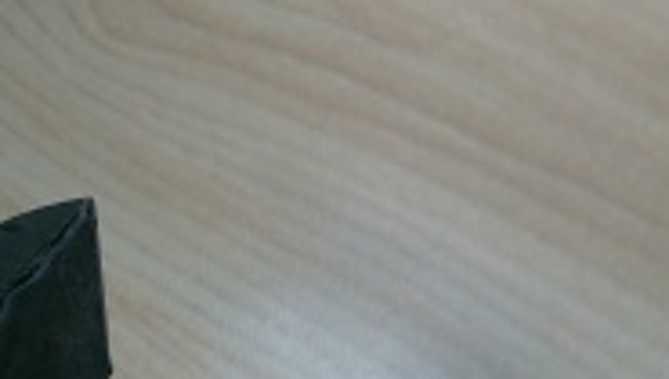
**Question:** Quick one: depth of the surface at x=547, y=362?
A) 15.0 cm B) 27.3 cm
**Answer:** A)

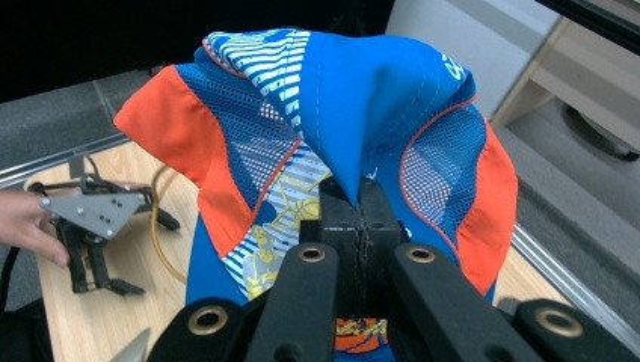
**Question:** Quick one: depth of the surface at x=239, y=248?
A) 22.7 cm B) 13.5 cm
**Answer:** B)

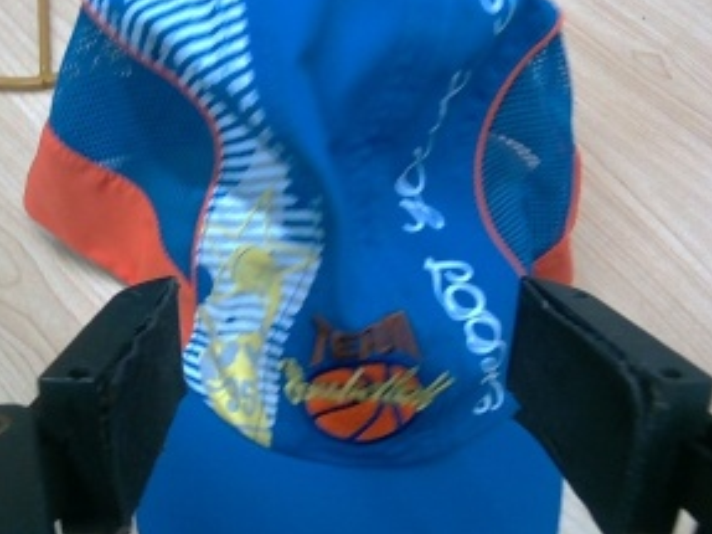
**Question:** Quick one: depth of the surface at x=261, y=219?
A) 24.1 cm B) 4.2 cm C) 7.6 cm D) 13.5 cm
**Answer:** D)

